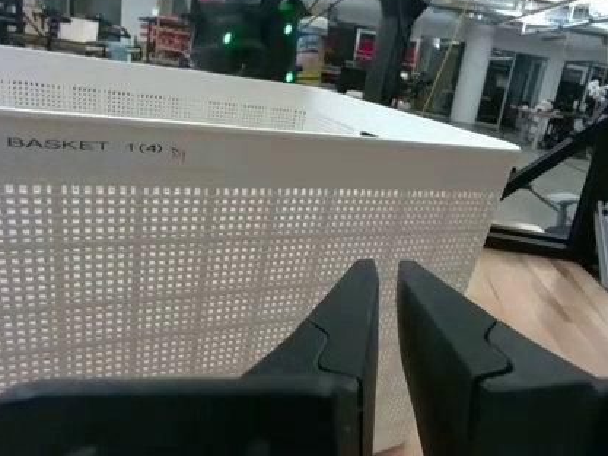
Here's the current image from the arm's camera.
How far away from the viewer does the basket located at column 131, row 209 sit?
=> 15.5 centimetres.
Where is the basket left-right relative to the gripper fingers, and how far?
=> Left 8.1 centimetres.
